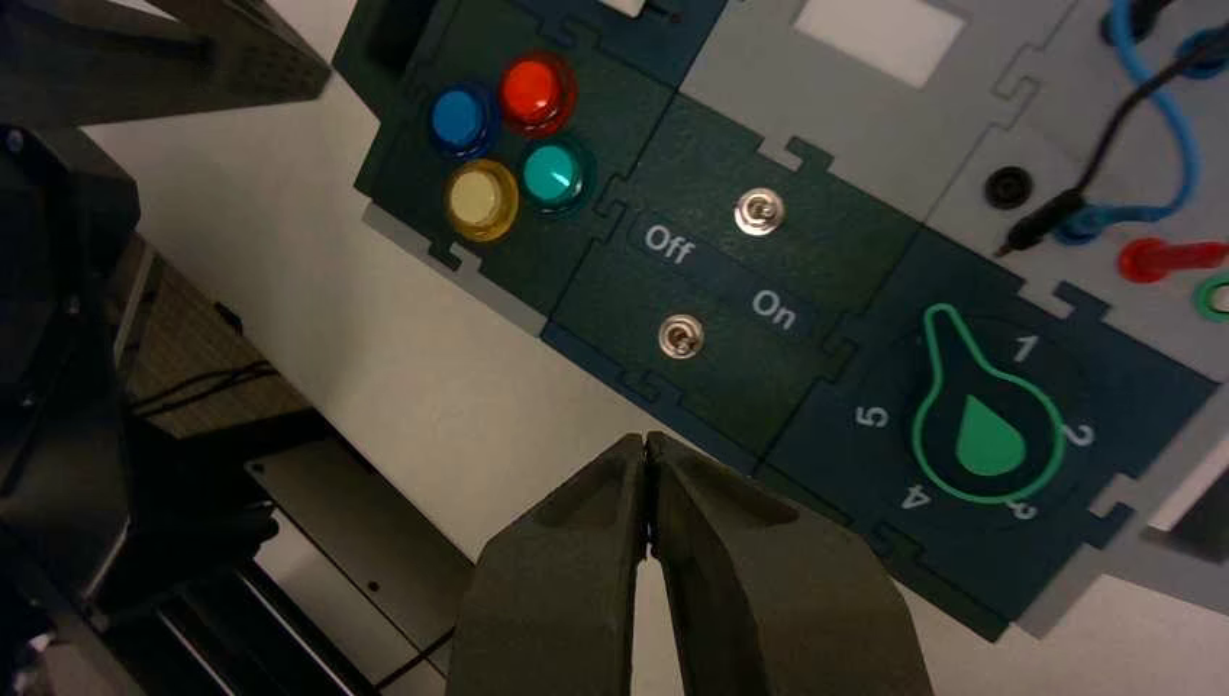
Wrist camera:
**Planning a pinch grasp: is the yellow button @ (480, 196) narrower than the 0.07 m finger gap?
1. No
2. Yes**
2.

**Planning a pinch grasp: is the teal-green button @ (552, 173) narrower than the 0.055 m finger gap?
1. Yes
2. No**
1.

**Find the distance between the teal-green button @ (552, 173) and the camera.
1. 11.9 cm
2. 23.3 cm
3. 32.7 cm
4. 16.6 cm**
2.

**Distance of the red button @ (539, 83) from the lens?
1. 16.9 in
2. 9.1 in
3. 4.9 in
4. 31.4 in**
2.

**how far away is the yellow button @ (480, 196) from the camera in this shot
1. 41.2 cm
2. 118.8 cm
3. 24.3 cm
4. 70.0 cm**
3.

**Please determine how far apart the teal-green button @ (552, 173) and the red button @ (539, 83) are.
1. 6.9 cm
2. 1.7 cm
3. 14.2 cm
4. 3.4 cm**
4.

